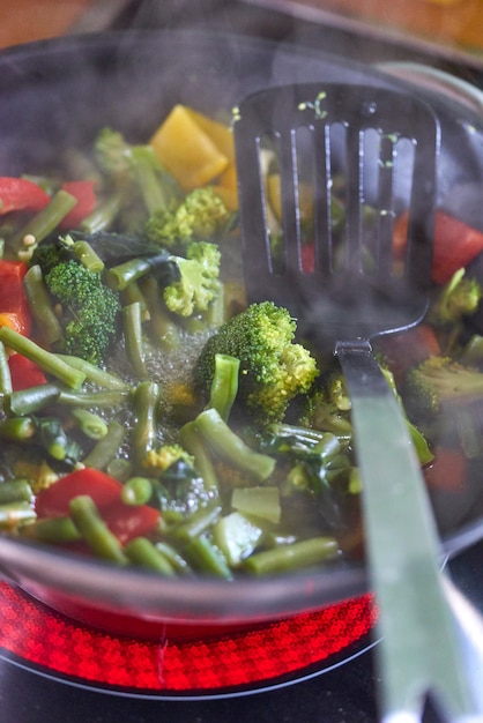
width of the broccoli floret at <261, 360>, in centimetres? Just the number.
4
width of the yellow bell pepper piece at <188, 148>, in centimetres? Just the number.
3
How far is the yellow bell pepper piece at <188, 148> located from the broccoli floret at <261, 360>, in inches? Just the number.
6
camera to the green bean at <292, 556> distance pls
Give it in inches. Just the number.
13
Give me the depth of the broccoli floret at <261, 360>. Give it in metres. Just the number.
0.39
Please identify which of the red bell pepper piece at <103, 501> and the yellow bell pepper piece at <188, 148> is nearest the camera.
red bell pepper piece
